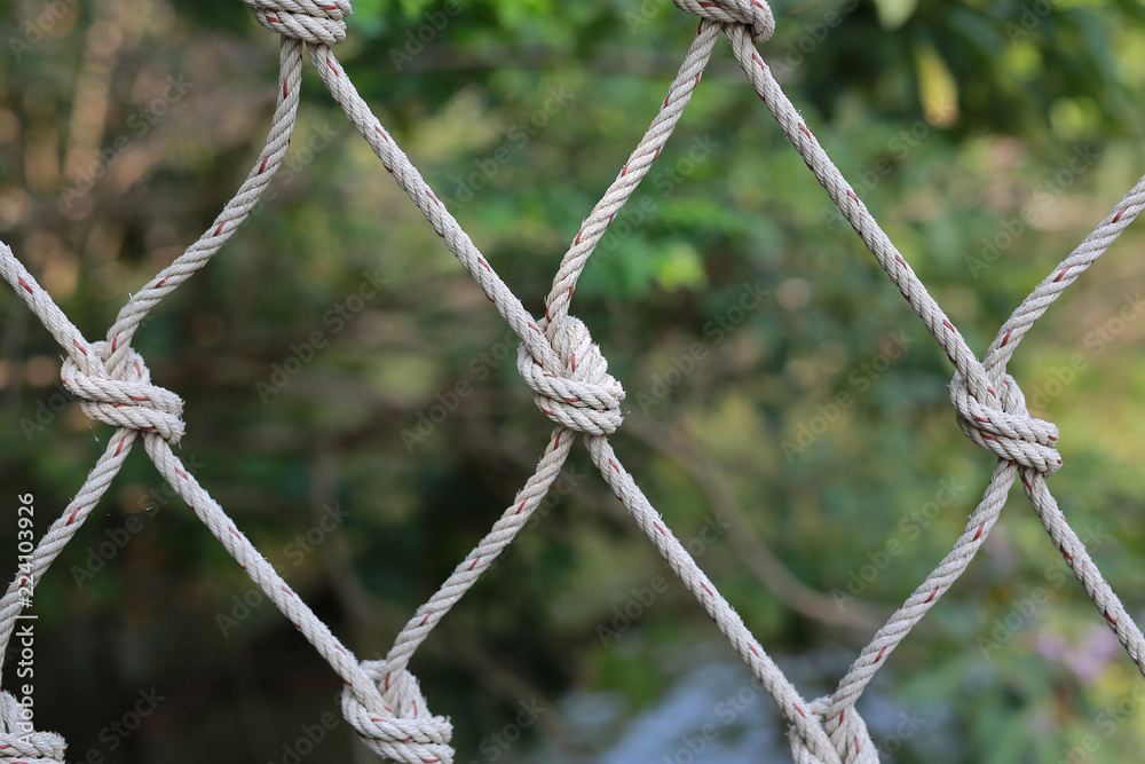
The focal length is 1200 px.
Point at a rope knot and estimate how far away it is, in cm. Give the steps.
Position in the image: (124, 394)
Endpoints: (64, 362), (183, 427)
Size in pixels = √((183 - 64)² + (427 - 362)²) = 136 px
Actual size ≈ 4.2 cm
Distance from the camera = focal length · actual size / size in pixels = 1200 · 4.2 / 136 = 37.1 cm
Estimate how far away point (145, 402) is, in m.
0.373
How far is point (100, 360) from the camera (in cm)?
37.3
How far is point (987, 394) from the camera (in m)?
0.366
